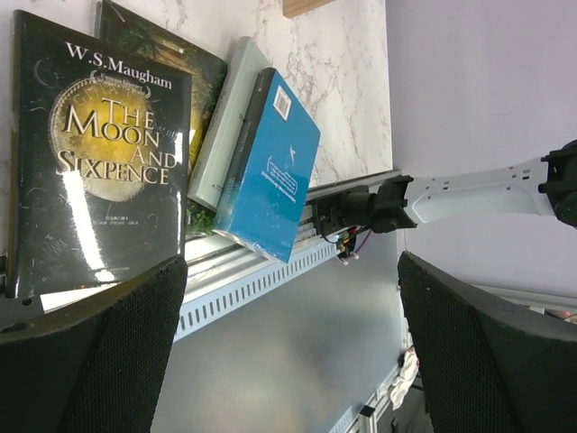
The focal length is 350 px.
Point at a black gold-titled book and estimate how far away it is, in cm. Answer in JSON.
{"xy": [103, 113], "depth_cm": 30.7}
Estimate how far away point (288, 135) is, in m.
0.477
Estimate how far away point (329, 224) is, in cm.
63.5
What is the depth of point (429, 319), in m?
0.115
